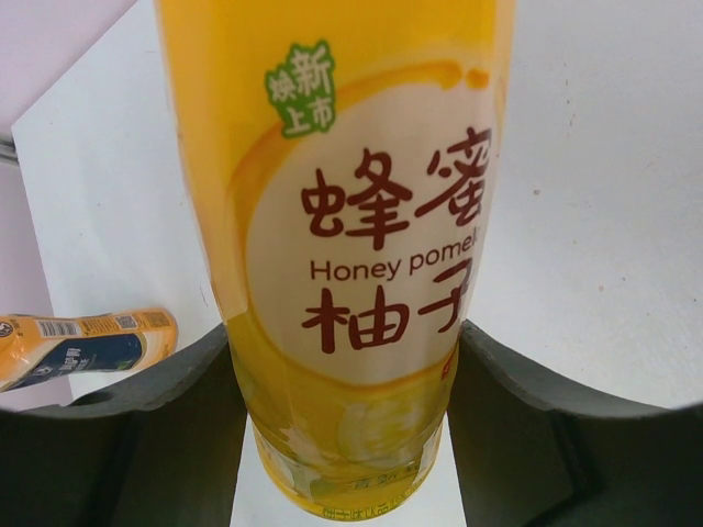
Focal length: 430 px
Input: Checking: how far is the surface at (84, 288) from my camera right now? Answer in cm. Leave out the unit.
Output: 54.1
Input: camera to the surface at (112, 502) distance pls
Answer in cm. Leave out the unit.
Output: 6.5
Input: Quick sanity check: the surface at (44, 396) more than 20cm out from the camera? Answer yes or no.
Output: yes
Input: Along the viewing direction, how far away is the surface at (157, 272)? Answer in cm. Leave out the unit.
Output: 48.8
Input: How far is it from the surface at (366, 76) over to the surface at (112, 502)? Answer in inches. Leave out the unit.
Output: 2.9
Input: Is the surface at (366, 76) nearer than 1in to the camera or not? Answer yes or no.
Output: no
